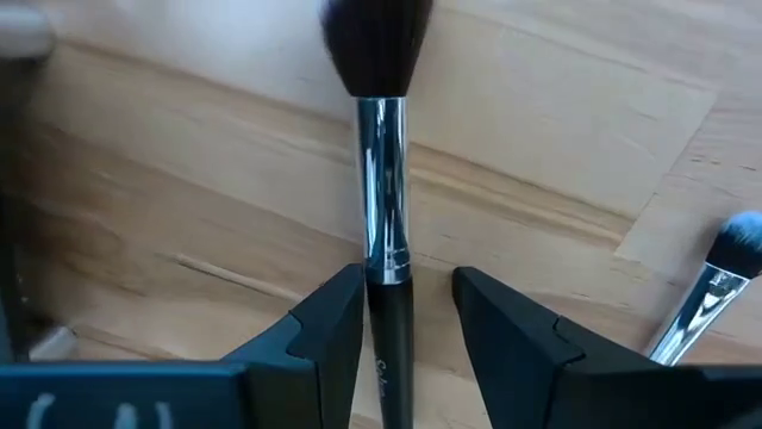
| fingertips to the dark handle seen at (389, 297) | 1.6 cm. |
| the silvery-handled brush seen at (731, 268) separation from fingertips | 7.4 cm. |
